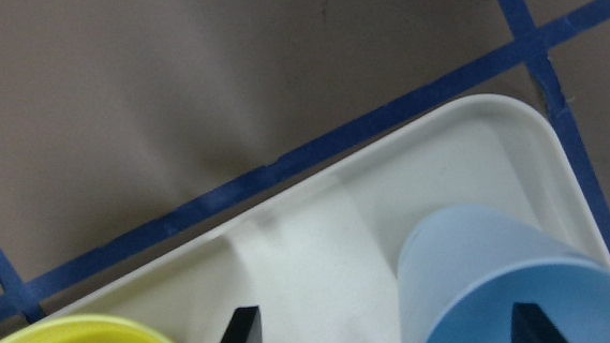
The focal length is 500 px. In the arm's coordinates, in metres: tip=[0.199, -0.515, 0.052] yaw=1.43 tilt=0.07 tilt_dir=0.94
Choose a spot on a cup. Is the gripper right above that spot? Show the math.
Cup: at (470, 262)
Going straight down, the gripper lands at: (366, 257)
Error right in the picture ≈ 0.034 m
Error up in the picture ≈ 0.012 m
Picture right, in the arm's axes = (cos(yaw), sin(yaw)) = (cos(1.43), sin(1.43)) = (0.140, 0.990)
Picture up, in the arm's axes = (-sin(yaw), cos(yaw)) = (-0.990, 0.140)
Move = error right × picture right + error up × picture up = 0.034 × (0.140, 0.990) + 0.012 × (-0.990, 0.140) = (-0.007, 0.035) m
New position = tip + move = (0.199, -0.515) + (-0.007, 0.035) = (0.192, -0.480) m
Length of the move = √((-0.007)² + 0.035²) = 0.036 m
Lined up (within 0.02 m)? 0.036 ≥ 0.02, so no
